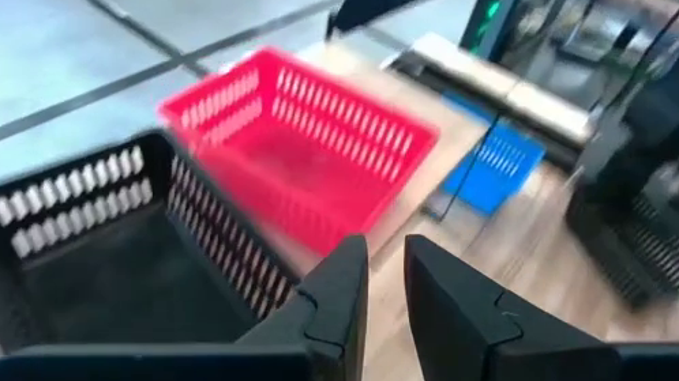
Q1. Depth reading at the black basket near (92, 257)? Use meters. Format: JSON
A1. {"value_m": 0.262}

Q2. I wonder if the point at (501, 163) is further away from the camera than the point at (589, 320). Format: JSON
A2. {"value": true}

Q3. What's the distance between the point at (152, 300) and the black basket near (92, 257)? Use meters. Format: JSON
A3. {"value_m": 0.046}

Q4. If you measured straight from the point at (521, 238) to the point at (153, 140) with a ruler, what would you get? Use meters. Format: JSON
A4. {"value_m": 0.432}

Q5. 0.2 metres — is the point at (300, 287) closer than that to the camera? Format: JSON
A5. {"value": true}

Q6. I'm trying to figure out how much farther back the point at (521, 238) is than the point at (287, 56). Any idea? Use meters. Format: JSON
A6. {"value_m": 0.206}

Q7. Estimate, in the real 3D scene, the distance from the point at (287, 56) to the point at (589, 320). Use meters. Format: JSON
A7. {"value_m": 0.413}

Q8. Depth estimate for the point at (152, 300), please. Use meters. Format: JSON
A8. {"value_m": 0.253}

